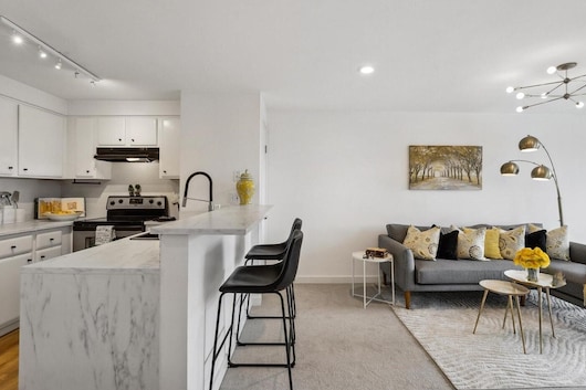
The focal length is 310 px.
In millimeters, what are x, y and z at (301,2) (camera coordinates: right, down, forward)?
(52, -1163, 1834)

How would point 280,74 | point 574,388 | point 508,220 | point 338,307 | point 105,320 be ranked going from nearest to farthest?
point 105,320 → point 574,388 → point 280,74 → point 338,307 → point 508,220

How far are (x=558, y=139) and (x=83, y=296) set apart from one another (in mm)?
5953

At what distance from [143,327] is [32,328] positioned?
0.57 m

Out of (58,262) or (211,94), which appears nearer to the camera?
(58,262)

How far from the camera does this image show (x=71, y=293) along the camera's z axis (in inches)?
65.2

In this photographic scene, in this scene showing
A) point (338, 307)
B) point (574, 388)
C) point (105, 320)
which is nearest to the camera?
point (105, 320)

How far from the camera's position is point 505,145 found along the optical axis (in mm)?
4498

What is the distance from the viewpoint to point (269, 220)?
4548 millimetres

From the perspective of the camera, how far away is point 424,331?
2948 mm

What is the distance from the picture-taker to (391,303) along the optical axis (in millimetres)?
3680

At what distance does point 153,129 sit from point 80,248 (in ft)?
5.40

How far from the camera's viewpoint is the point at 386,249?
3960 mm

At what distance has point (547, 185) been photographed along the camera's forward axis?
4.53 metres

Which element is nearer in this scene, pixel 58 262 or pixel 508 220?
pixel 58 262

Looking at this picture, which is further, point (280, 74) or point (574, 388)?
point (280, 74)

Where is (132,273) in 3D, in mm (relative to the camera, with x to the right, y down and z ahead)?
(-826, 400, 1646)

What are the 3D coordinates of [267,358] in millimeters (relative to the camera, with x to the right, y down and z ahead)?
(-201, 1285, 2522)

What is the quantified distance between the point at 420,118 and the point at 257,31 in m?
3.16

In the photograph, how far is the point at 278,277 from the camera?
6.09ft

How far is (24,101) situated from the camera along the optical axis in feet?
11.3

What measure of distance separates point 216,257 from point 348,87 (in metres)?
2.40

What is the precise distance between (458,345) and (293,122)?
3293 mm
